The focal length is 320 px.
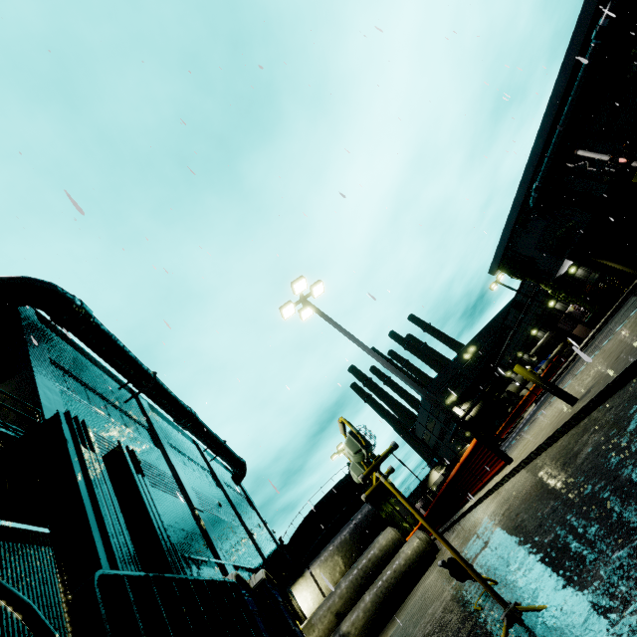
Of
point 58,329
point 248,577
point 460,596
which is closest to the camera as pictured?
point 460,596

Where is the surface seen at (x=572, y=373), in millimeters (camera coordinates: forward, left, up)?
(18531, -14796, -3214)

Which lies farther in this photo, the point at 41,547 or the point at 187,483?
the point at 187,483

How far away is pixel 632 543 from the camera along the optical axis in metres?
1.78

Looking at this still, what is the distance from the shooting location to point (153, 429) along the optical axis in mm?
16188

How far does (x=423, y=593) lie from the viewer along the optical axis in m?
7.68

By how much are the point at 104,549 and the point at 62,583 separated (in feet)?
0.64

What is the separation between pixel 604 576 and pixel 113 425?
14.5 meters

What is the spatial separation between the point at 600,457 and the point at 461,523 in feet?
36.7

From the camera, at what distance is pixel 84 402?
1134 cm

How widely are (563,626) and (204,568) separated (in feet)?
41.4

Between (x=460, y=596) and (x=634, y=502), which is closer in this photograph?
(x=634, y=502)

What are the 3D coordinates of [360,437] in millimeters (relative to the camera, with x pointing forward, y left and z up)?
(2674, -355, -999)

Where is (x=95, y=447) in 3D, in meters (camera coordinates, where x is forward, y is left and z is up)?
(1.52, 1.07, -0.62)

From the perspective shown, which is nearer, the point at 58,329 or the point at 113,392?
the point at 58,329

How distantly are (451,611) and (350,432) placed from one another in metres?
3.52

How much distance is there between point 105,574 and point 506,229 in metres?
36.0

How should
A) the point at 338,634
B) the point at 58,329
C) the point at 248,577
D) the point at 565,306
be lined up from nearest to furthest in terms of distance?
the point at 338,634, the point at 58,329, the point at 248,577, the point at 565,306

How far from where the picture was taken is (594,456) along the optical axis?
11.5 ft

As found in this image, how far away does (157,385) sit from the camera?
16.4 metres

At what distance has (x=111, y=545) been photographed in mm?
1144

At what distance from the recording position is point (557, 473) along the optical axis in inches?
173

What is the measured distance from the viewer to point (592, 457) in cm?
353
